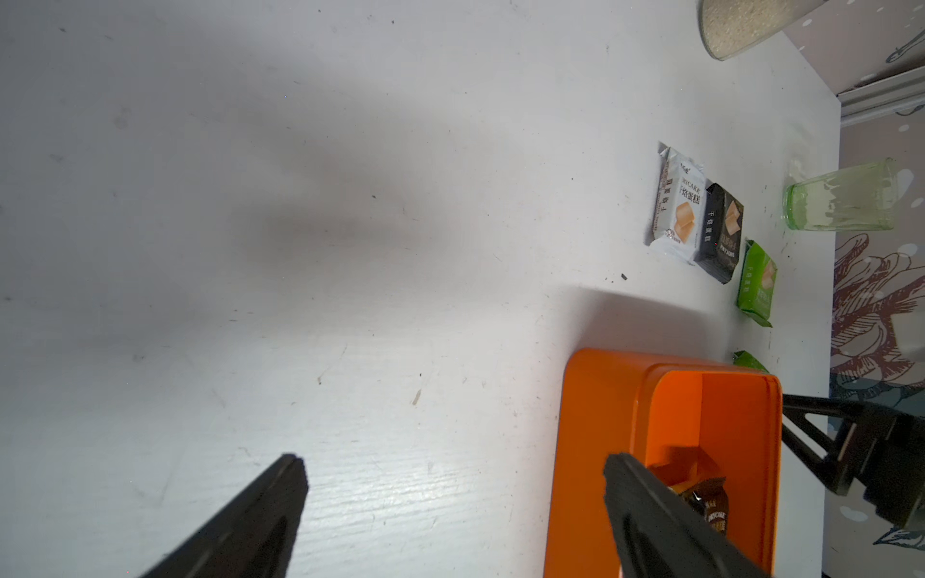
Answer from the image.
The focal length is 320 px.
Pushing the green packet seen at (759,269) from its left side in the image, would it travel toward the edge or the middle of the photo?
the edge
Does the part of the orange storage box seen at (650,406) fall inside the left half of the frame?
no
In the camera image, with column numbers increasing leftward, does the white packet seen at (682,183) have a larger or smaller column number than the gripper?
smaller
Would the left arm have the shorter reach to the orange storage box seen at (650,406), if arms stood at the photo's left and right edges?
no
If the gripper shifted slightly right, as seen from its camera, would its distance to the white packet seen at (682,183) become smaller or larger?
smaller
